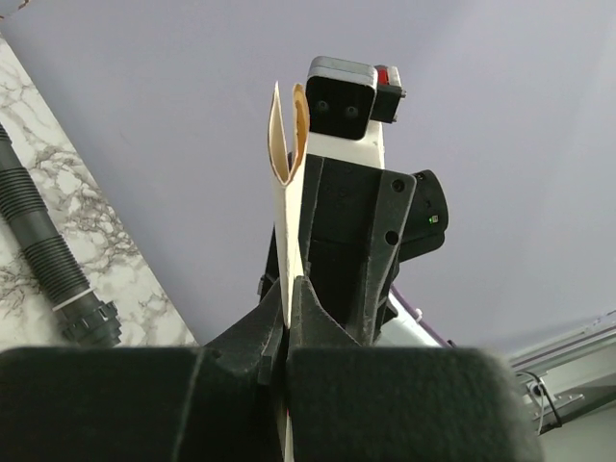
- the spot at pixel (133, 339) depth (mm): 612
- the spot at pixel (189, 148) vs the spot at pixel (238, 348) nearer: spot at pixel (238, 348)
- the spot at pixel (115, 46) distance to camera (mm): 666
